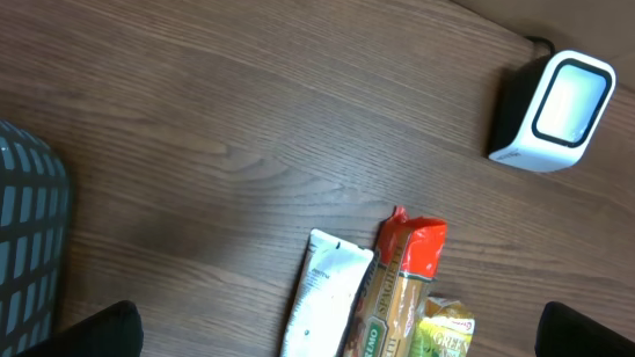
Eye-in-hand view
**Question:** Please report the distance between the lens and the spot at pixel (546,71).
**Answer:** 37.7 centimeters

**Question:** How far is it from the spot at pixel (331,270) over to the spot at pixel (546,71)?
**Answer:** 29.9 centimeters

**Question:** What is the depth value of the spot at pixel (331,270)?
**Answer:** 37.2 centimeters

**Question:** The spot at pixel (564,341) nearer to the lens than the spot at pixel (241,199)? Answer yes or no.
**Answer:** Yes

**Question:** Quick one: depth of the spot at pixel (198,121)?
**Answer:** 39.2 centimeters

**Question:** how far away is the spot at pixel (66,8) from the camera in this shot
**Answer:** 37.2 centimeters

